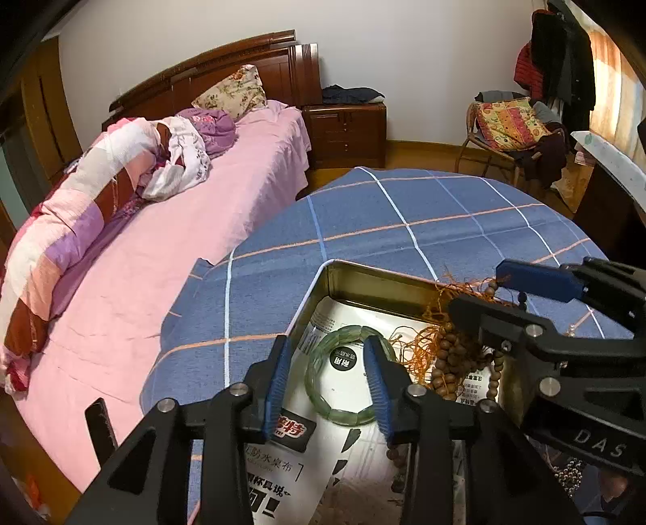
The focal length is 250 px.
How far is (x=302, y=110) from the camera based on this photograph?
131.3cm

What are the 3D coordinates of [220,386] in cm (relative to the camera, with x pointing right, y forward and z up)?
(-7.4, 15.2, -7.5)

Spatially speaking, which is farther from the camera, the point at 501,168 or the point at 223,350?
the point at 501,168

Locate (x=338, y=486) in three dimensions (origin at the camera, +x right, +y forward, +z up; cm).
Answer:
(0.8, 10.8, -12.1)

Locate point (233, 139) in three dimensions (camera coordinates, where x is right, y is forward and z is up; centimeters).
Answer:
(-42.2, 95.7, 64.1)

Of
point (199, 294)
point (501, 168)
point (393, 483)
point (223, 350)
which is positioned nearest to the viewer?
point (393, 483)

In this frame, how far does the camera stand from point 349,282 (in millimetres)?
181

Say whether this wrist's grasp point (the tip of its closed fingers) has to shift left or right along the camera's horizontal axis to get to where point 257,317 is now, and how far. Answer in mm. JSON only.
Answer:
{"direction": "left", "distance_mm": 53}

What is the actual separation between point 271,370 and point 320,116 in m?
1.613

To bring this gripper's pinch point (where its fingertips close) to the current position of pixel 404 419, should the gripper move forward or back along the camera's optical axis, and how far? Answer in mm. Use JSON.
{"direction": "back", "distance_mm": 64}

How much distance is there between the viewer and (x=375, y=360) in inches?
3.82

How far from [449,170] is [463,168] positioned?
0.467 ft

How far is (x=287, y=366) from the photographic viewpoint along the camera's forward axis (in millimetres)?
107

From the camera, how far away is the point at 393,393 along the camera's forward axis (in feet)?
0.253

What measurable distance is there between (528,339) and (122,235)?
879 mm

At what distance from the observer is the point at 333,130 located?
1.386m

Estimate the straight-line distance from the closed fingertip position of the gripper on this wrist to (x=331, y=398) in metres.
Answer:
0.045

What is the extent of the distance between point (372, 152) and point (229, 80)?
3.518 feet

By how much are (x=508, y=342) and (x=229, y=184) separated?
0.776 metres

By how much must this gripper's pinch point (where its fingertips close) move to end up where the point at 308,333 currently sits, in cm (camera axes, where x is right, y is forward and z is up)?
(-1.2, 4.0, -0.3)

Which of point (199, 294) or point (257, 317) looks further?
point (199, 294)

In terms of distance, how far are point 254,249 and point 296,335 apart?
0.121 meters

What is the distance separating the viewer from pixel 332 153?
1.500 m

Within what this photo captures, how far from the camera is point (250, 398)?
0.246 feet

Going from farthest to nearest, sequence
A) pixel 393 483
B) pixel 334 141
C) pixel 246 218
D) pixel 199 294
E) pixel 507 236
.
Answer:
1. pixel 334 141
2. pixel 246 218
3. pixel 507 236
4. pixel 199 294
5. pixel 393 483

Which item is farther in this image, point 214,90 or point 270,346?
point 214,90

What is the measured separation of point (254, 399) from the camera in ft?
0.247
